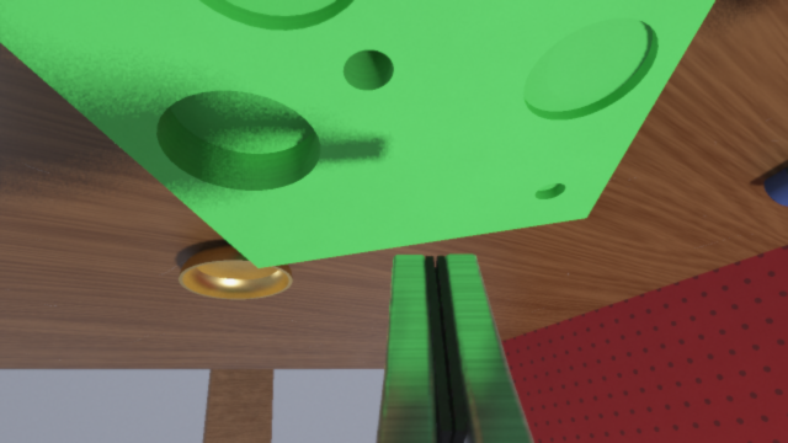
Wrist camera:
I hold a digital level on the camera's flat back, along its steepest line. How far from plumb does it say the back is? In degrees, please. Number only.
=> 29
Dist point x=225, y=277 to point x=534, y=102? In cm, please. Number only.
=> 20.1
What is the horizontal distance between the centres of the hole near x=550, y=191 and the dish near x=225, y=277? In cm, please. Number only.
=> 16.8
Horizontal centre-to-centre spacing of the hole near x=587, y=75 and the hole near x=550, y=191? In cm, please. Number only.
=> 6.1
